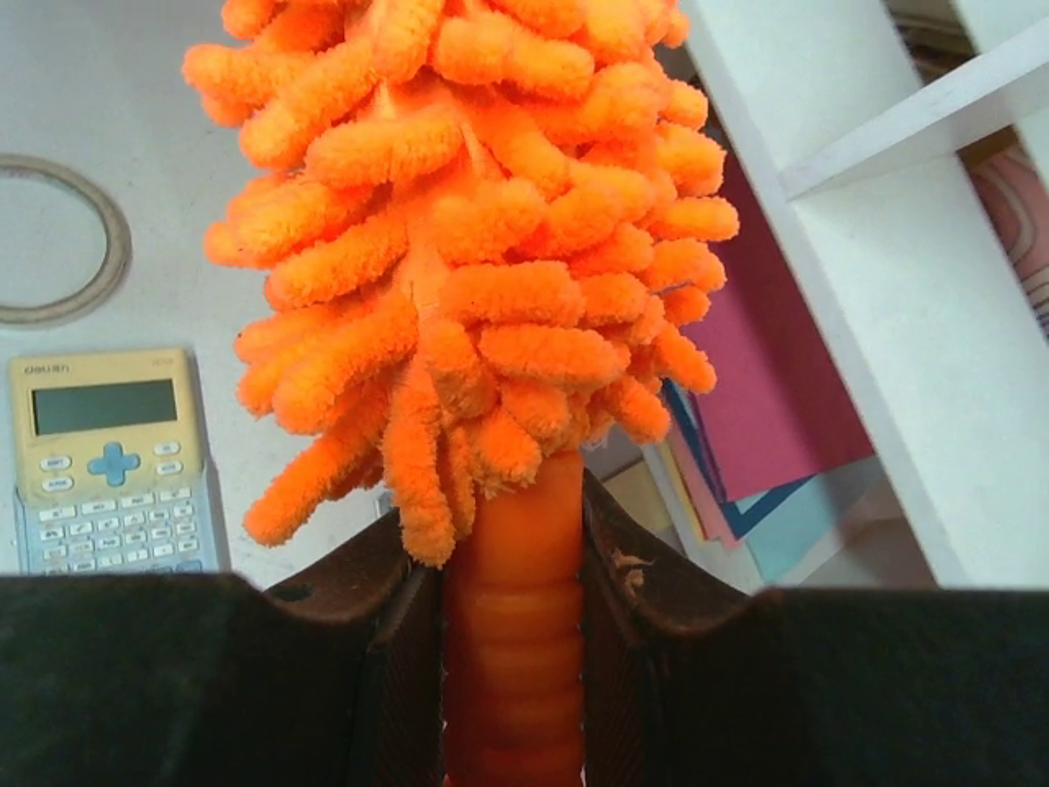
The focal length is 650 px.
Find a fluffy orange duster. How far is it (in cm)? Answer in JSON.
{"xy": [479, 225], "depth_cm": 8.2}
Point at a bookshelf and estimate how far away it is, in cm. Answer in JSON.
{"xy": [846, 146], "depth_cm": 21.9}
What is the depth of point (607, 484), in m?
0.462
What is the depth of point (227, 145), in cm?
40.0
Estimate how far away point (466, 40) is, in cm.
8.1
